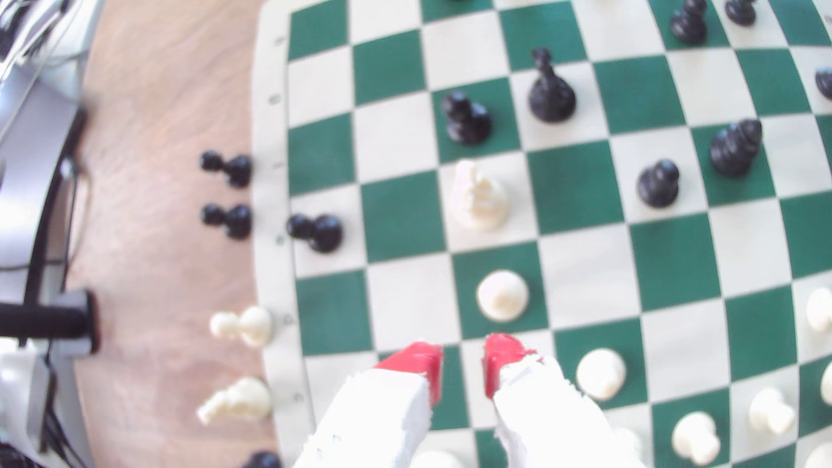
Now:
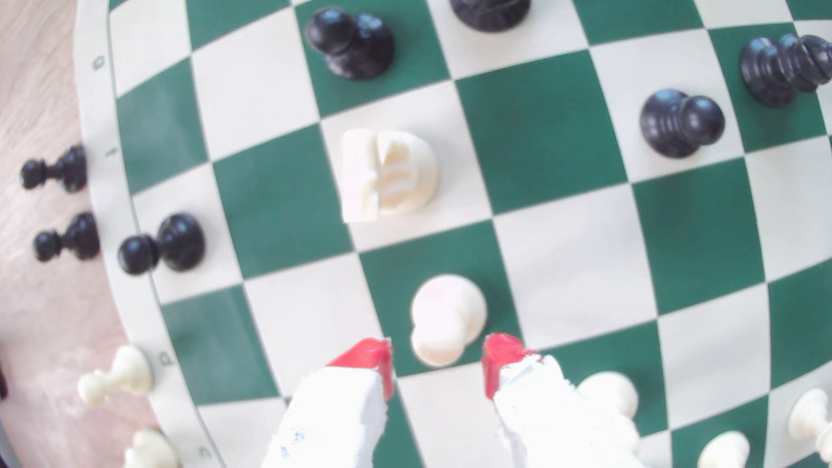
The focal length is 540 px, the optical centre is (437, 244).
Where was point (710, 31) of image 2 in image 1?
[691, 129]
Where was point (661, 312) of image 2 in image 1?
[643, 310]
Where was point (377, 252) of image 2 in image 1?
[462, 253]
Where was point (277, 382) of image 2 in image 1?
[375, 340]
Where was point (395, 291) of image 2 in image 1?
[470, 279]
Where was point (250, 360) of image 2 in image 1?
[359, 321]
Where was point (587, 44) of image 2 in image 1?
[608, 135]
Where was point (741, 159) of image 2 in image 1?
[705, 212]
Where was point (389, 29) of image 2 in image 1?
[488, 115]
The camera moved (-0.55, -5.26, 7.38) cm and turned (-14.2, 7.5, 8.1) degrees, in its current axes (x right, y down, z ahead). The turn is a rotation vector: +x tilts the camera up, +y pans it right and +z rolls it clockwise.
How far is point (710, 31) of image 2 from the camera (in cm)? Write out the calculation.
Match in image 1: (691, 129)
Lens distortion: too large to triangulate
Depth by eye ≈ 12.1 cm
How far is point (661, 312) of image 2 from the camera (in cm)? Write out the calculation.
Match in image 1: (643, 310)
Lens distortion: too large to triangulate
Depth by eye ≈ 13.4 cm
